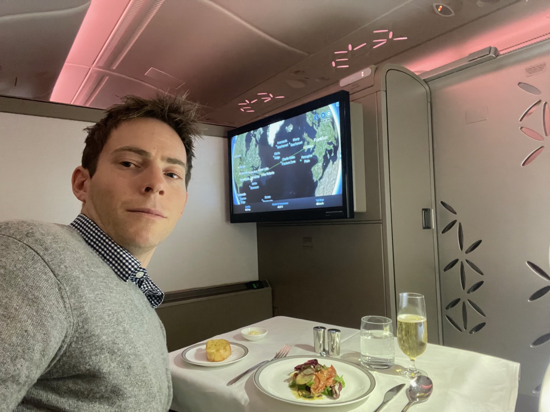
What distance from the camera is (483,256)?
2002mm

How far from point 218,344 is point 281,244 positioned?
1.64 meters

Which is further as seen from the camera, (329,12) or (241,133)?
(241,133)

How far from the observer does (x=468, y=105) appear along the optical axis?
6.80ft

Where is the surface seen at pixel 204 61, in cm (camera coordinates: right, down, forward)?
(-49, -99, 235)

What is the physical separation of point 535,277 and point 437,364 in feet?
3.89

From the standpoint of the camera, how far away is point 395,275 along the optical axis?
6.43 feet

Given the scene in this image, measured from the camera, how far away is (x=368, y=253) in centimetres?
204

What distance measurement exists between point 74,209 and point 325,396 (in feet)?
6.77

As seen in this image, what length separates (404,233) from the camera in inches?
79.9

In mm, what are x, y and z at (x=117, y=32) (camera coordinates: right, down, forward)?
(-957, -1056, 2086)

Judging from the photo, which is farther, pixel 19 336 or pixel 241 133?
pixel 241 133

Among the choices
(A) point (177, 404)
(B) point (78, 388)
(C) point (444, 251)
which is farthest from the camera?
(C) point (444, 251)

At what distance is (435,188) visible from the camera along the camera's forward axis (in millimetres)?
2232

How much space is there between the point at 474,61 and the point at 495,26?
19 centimetres

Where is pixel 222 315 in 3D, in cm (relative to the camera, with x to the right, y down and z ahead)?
(-40, 83, 259)

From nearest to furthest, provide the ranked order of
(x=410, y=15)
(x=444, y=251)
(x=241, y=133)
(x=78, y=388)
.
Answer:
(x=78, y=388)
(x=410, y=15)
(x=444, y=251)
(x=241, y=133)

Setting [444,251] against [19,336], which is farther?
[444,251]

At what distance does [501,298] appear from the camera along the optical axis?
193cm

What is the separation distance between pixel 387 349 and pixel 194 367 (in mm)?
589

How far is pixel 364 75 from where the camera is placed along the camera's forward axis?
205 cm

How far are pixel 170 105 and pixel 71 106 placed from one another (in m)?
1.56

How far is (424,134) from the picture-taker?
220cm
